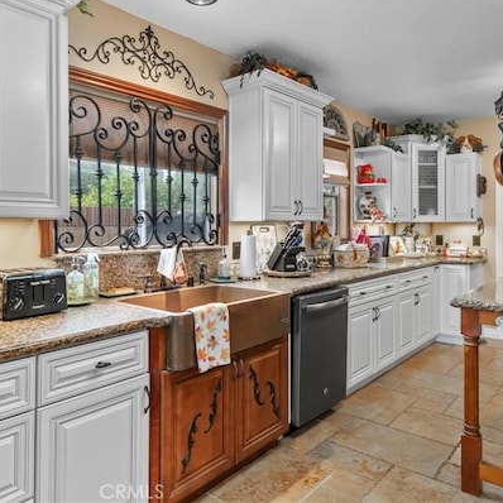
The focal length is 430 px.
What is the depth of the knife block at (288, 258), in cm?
325.0
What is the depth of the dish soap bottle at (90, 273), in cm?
225.9
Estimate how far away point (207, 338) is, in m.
1.994
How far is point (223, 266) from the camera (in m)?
3.002
